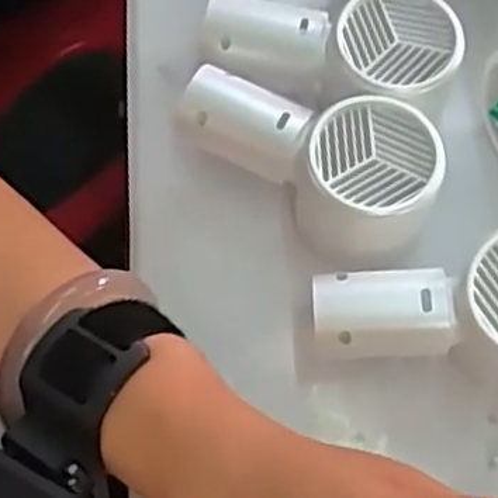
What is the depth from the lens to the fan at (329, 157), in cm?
37.0
